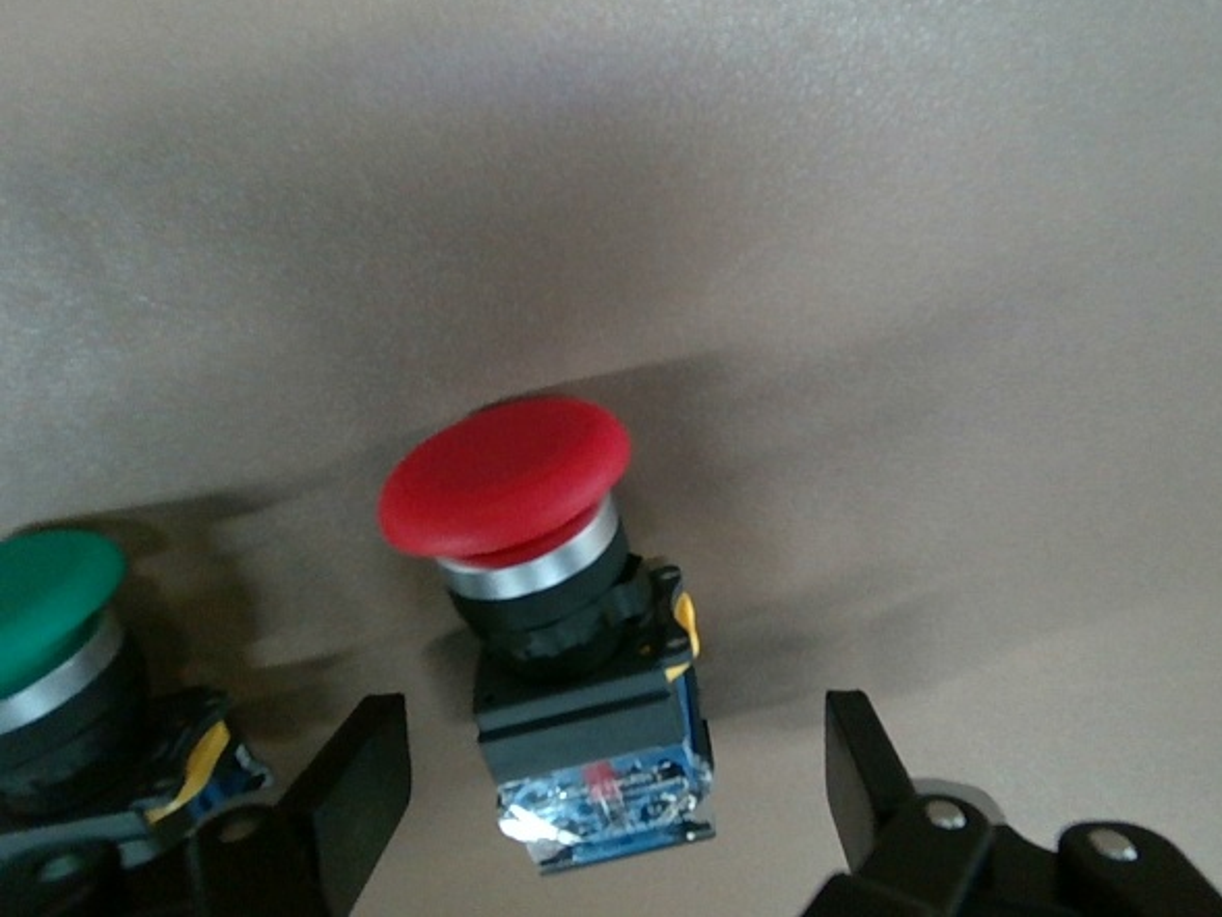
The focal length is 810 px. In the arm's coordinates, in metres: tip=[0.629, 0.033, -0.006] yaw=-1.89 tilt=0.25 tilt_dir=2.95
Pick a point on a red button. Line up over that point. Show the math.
Red button: at (519, 476)
Where the gripper would land: (615, 714)
Offset right in the picture ≈ -0.012 m
Offset up in the picture ≈ 0.064 m
Picture right, in the arm's axes = (cos(yaw), sin(yaw)) = (cos(-1.89), sin(-1.89)) = (-0.314, -0.949)
Picture up, in the arm's axes = (-sin(yaw), cos(yaw)) = (0.949, -0.314)
Move = offset right × picture right + offset up × picture up = -0.012 × (-0.314, -0.949) + 0.064 × (0.949, -0.314) = (0.065, -0.009) m
Goal = tip + move = (0.629, 0.033) + (0.065, -0.009) = (0.694, 0.024) m
Distance to move = √(0.065² + (-0.009)²) = 0.066 m
Lined up to begin with (within 0.02 m)? 0.066 ≥ 0.02, so no
